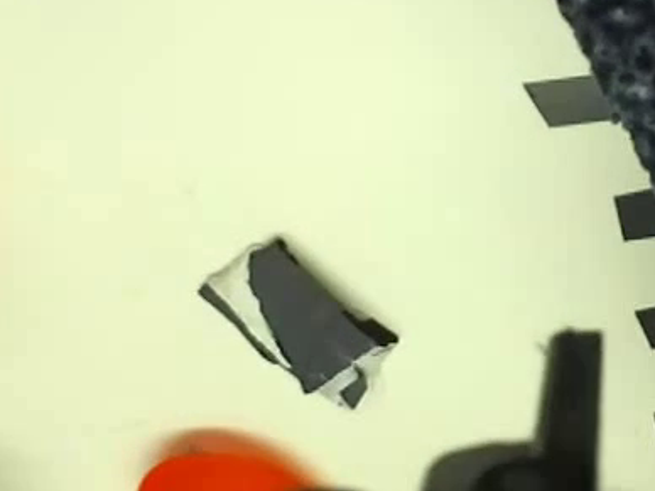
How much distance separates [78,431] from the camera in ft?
2.076

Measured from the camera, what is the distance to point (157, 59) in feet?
1.599

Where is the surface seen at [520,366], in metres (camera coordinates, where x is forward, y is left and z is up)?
(0.510, -0.079, -0.051)

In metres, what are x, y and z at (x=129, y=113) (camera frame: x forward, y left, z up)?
(0.507, 0.073, 0.051)

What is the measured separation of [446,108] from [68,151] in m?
0.163

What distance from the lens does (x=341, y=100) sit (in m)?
0.467

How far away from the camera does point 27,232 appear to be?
56.4cm

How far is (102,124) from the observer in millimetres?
514

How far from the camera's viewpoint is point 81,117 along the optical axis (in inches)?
20.37

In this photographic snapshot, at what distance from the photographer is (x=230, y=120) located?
19.32 inches

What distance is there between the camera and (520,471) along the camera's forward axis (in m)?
0.121

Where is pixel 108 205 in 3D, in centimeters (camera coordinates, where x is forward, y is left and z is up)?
(53.9, 8.6, 1.7)

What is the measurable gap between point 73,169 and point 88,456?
17.0cm

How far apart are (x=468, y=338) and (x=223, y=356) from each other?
0.382 ft

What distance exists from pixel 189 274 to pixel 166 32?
112 mm

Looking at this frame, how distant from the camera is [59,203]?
0.548m
